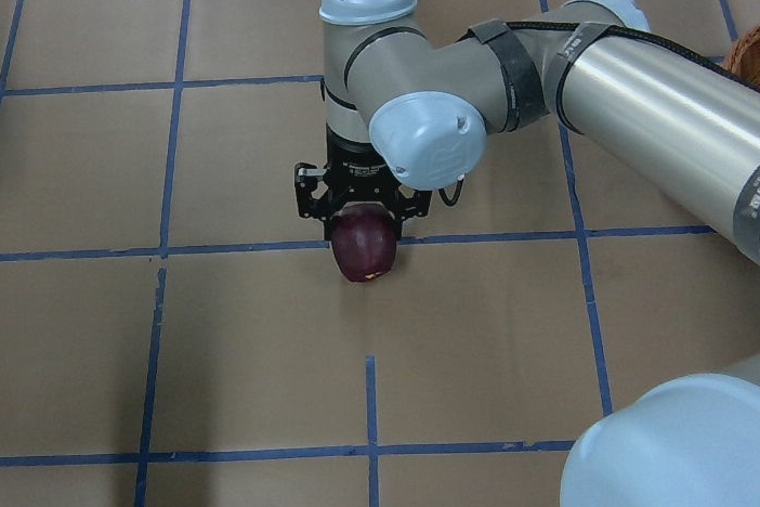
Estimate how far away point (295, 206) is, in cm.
91.0
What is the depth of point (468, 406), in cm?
79.9
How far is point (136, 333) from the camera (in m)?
0.86
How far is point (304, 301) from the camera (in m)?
0.86
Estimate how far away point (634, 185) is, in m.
0.90
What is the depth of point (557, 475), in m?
0.77
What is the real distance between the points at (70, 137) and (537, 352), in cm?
63.8
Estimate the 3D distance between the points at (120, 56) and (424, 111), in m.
0.64
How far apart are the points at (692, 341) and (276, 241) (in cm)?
47.6
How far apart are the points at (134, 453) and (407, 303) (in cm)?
33.5
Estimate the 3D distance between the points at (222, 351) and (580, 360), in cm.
39.1
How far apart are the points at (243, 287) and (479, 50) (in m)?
0.43
